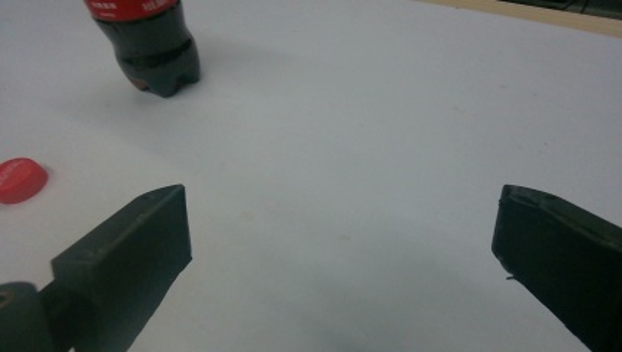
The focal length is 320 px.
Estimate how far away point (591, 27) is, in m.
0.302
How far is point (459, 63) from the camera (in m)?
0.275
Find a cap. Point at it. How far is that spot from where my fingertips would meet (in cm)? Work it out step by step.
Where the fingertips would meet: at (335, 194), depth: about 11.2 cm
Cap: at (21, 181), depth: about 20.4 cm
Ahead = object depth - fingertip depth = 20.4 - 11.2 = 9.2 cm
Right of the fingertips: about -19.5 cm
Down from the fingertips: about -0.3 cm
Straight-line distance = sqrt(ahead^2 + right^2 + down^2) = sqrt(9.2^2 + (-19.5)^2 + (-0.3)^2) = 21.6 cm
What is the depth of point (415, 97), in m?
0.250
